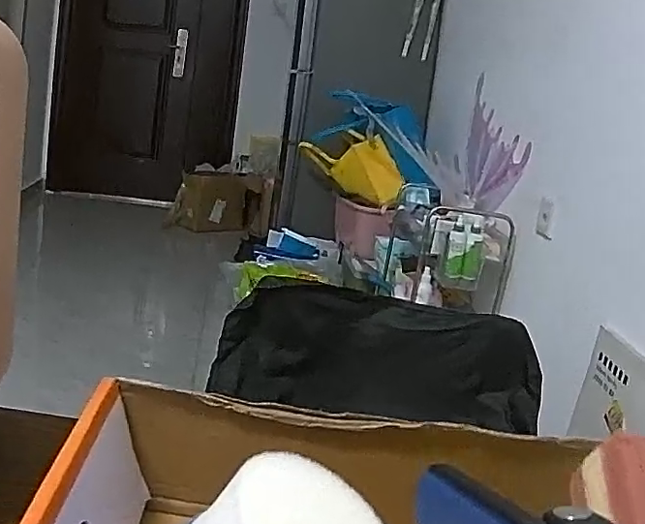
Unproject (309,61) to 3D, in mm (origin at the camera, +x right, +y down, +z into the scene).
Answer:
(-35, -776, 2751)

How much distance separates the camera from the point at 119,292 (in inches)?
114.89

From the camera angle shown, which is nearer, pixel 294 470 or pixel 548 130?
pixel 294 470

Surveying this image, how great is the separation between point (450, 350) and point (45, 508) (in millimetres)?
925

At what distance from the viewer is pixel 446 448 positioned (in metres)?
0.338

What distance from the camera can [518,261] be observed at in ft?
6.125

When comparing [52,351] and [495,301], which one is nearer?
[495,301]

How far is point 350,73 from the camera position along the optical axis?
109.77 inches

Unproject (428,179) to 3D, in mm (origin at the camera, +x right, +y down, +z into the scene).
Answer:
(334, -255, 2244)

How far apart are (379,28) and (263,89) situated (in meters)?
1.844

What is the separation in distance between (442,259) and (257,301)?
2.862 feet

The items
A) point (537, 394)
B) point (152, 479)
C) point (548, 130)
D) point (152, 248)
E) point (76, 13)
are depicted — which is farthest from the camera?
point (76, 13)

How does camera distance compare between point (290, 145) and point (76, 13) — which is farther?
point (76, 13)

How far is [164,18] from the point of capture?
4.288 m

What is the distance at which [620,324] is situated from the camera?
1337mm

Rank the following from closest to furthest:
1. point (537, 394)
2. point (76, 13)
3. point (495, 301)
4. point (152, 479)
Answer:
point (152, 479)
point (537, 394)
point (495, 301)
point (76, 13)

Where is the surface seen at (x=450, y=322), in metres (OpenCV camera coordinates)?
(0.199, 0.090, 1.103)

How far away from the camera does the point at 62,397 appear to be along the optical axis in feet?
6.616

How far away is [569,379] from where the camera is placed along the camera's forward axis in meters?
1.502

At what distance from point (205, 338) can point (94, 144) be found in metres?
2.330

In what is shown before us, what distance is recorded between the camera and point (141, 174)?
454.6 centimetres

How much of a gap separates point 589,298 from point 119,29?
12.000 ft

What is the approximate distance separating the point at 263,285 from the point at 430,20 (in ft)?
6.610
